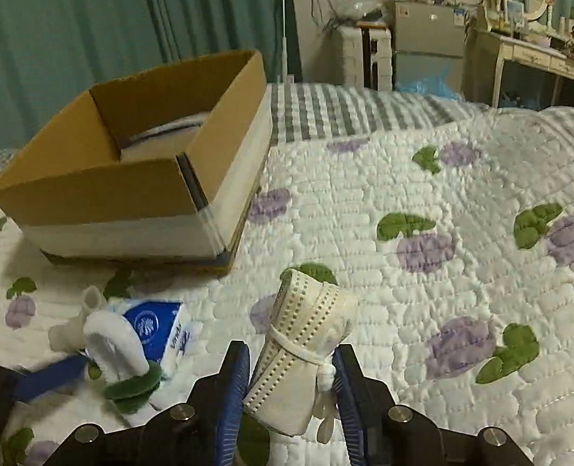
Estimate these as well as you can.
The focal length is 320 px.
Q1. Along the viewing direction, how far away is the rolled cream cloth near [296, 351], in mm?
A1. I'd estimate 98 mm.

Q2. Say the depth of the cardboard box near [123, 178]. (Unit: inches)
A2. Around 6.6 in.

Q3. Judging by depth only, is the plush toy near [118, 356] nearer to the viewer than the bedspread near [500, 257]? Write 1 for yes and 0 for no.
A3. 1

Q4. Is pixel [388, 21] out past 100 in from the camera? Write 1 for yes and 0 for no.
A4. 0

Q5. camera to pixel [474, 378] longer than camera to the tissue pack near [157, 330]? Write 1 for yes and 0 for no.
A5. 0

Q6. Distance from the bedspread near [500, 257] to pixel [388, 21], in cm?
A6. Roughly 160.6 cm.

